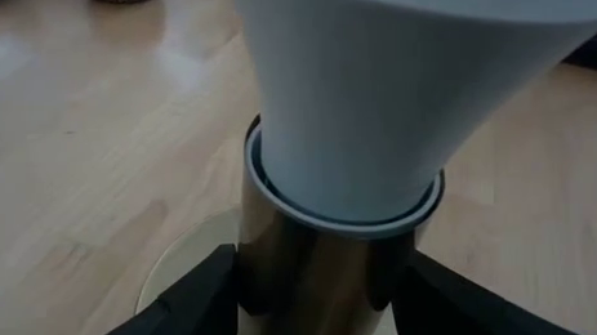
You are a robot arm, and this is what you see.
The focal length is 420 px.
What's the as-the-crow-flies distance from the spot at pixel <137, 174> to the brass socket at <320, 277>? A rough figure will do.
Approx. 11 cm.
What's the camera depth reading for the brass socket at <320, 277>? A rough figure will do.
Approx. 8 cm.
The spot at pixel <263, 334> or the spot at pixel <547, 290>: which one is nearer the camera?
The spot at pixel <263, 334>.
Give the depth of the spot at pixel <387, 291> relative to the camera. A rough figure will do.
Approx. 9 cm.
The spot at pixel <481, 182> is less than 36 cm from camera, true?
Yes.
